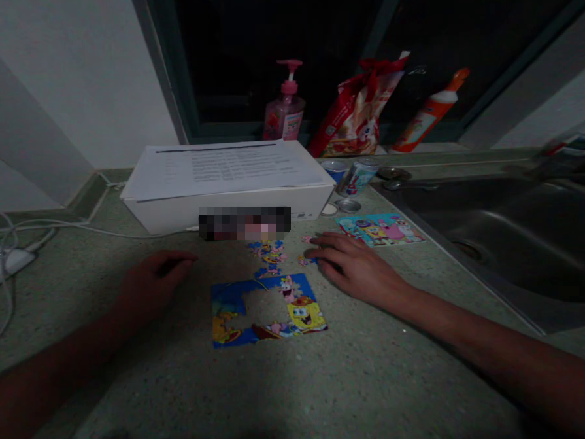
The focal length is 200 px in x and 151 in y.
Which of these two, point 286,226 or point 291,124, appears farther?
point 291,124

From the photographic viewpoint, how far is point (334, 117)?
51.5cm

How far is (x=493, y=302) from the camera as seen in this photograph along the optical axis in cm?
37.2

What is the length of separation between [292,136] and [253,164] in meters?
0.22

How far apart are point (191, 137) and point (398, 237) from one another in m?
0.59

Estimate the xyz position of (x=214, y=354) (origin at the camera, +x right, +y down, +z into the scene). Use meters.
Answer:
(-0.097, 0.220, 0.239)

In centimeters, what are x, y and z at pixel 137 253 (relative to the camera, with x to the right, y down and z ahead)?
(-27.9, 8.1, 31.9)

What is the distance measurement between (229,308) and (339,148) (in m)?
0.54

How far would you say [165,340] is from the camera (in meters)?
0.23

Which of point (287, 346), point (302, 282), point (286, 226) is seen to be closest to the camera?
point (287, 346)

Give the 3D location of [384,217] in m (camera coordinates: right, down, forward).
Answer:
(0.198, -0.007, 0.495)

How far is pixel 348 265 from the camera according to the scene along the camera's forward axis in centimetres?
31.1

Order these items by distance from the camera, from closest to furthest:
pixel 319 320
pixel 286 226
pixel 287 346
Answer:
pixel 287 346 < pixel 319 320 < pixel 286 226

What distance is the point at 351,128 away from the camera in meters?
0.51

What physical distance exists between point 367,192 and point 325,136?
222 mm

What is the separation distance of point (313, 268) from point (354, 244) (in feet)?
0.28

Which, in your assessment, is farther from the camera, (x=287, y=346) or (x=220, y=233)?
(x=220, y=233)

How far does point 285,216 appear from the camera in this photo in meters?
0.38

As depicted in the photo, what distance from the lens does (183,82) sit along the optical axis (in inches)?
16.56

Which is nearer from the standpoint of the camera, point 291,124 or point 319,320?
point 319,320

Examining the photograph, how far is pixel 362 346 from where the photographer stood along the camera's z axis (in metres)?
0.28

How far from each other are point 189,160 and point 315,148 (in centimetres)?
39.0

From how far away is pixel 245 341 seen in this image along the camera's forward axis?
10.08 inches
